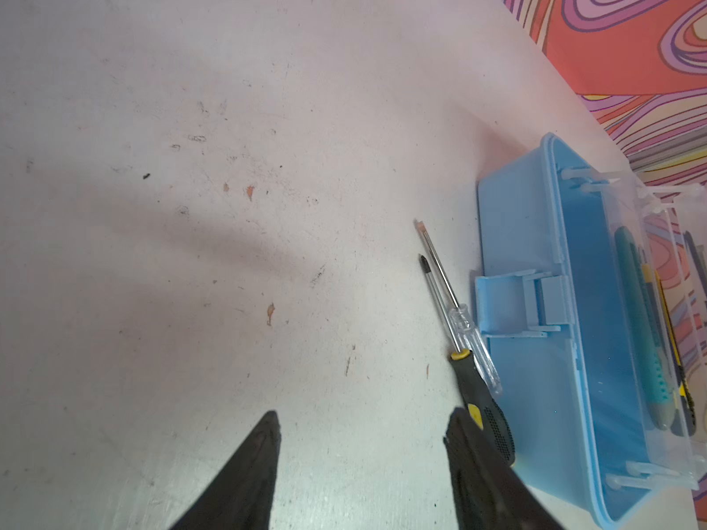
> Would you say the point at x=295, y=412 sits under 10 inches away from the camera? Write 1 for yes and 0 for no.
1
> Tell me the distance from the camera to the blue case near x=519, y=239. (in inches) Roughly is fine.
Close to 10 inches.
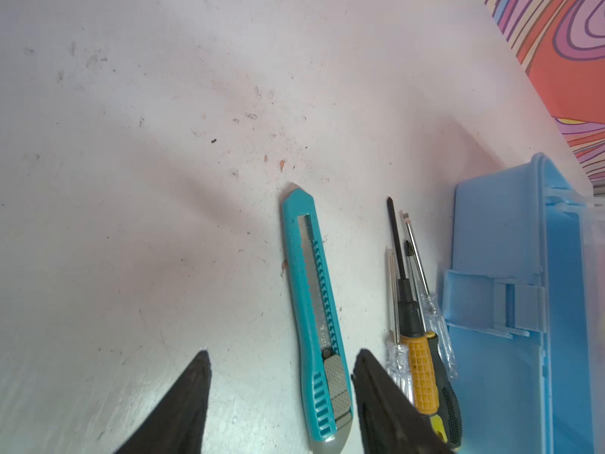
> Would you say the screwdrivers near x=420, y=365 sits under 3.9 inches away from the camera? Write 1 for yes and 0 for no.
0
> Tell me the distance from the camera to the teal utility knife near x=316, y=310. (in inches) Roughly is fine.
Close to 7 inches.
